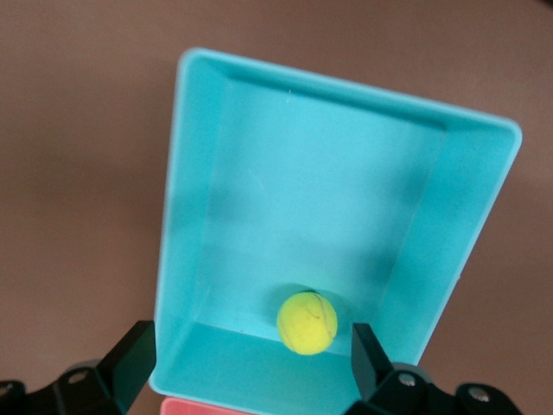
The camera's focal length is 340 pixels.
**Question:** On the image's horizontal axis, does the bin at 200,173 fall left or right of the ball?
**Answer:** left

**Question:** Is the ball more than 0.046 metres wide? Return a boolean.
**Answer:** true

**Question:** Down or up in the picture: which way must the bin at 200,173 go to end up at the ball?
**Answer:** down

